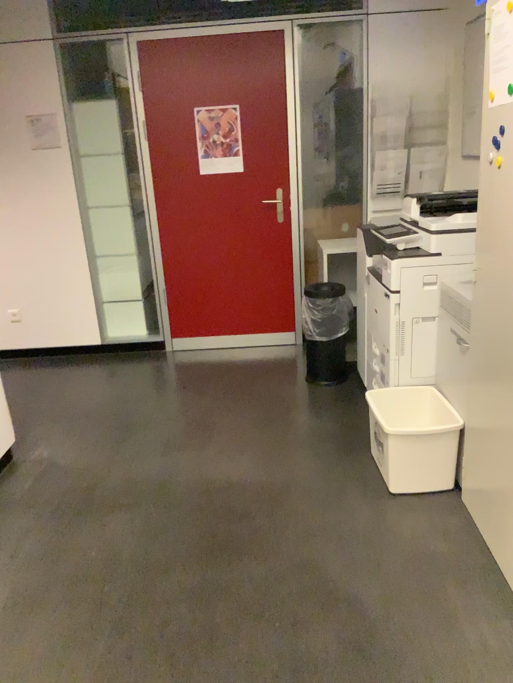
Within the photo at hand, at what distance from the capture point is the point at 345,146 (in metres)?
3.96

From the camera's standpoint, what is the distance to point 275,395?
11.3 feet

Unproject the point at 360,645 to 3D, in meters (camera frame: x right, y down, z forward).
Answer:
(0.31, 0.91, 1.67)

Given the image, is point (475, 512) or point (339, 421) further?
point (339, 421)

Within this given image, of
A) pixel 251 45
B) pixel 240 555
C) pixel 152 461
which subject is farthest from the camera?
pixel 251 45

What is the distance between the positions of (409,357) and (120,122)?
263cm

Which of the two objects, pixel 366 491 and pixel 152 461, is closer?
pixel 366 491

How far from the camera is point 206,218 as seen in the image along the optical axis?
401cm

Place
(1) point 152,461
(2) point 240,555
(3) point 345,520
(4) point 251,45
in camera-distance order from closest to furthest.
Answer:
(2) point 240,555
(3) point 345,520
(1) point 152,461
(4) point 251,45

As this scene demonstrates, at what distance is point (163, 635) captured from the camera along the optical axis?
1.76 meters

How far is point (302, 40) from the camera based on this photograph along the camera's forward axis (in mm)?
3674

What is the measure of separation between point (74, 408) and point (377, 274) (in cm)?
193

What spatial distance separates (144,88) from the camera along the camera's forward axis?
3.77m

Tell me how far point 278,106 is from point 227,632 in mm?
3150

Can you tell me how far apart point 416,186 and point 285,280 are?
1.09 m

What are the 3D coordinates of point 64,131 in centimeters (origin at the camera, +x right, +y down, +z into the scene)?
(-128, -136, 383)

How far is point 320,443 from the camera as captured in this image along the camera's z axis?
9.32 ft

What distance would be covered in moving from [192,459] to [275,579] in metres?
0.92

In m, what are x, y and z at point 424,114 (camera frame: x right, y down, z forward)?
(1.11, -1.44, 3.74)

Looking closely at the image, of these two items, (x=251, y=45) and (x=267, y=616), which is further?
(x=251, y=45)

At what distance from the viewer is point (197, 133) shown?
3.83 metres

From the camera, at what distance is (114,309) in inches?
171

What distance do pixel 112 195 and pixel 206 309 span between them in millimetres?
1057
